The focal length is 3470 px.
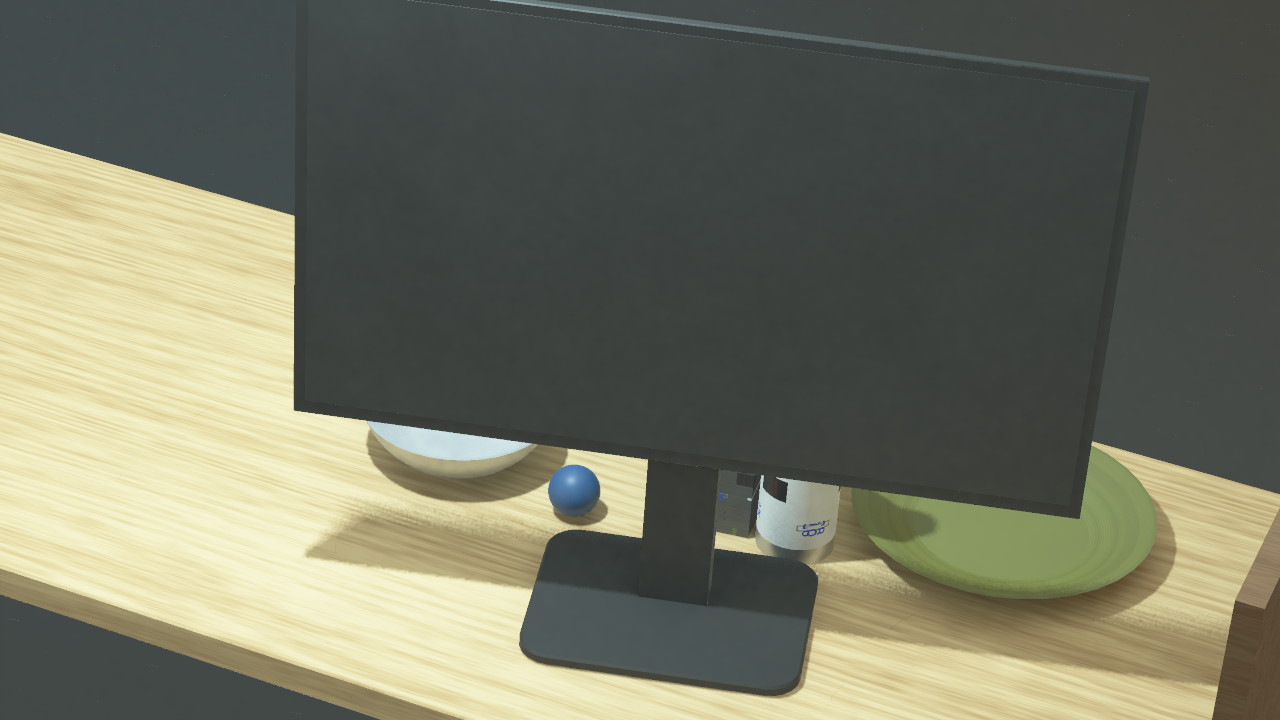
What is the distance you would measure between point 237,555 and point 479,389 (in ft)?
0.89

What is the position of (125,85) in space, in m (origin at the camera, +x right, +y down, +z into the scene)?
(-0.700, -0.374, 4.719)

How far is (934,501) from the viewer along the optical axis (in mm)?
2873

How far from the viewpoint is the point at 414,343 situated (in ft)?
8.60

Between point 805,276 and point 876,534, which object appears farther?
point 876,534

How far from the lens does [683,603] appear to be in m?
2.73

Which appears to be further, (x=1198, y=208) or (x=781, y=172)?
(x=1198, y=208)

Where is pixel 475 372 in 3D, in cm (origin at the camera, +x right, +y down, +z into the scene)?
(-12.5, 0.9, 262.7)

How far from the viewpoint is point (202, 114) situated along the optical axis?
183.68 inches

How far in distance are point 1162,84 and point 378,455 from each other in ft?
7.47

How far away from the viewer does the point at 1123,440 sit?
13.596 ft

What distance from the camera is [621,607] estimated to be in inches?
106.98

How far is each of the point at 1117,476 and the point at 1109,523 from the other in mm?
54

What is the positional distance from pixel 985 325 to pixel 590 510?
1.424ft

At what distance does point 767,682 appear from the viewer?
104.32 inches

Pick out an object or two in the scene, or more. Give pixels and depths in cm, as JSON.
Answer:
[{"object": "ball", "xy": [574, 490], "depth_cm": 280.4}]

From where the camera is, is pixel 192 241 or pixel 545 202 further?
pixel 192 241

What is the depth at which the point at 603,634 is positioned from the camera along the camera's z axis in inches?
105.80
